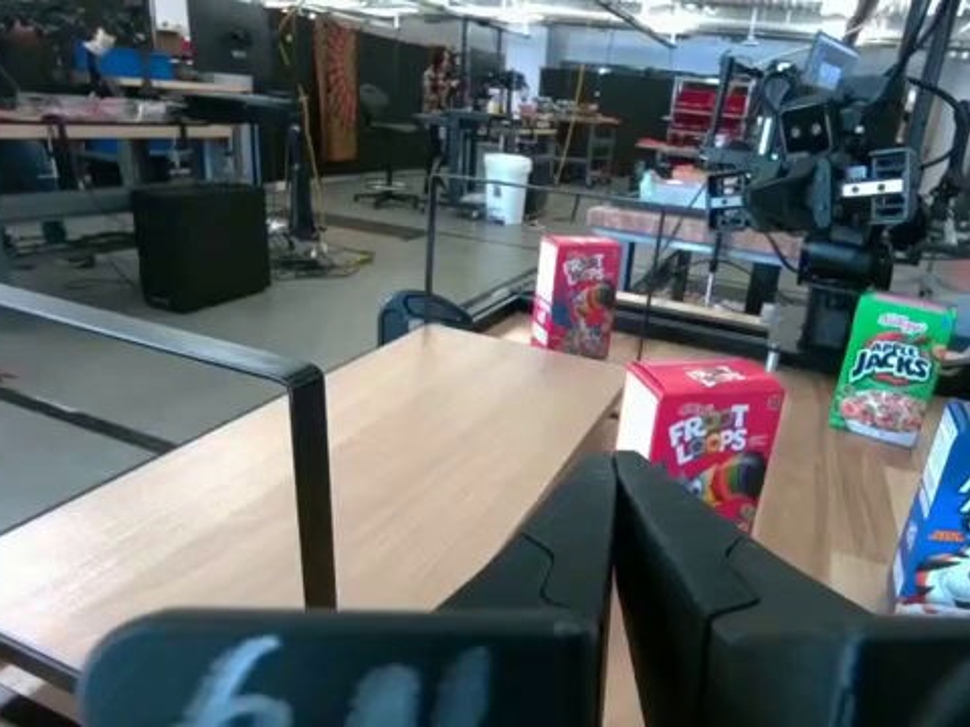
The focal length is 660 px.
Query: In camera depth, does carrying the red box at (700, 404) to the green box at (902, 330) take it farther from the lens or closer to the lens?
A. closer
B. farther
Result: B
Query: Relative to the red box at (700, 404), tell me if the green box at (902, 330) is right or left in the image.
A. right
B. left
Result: A
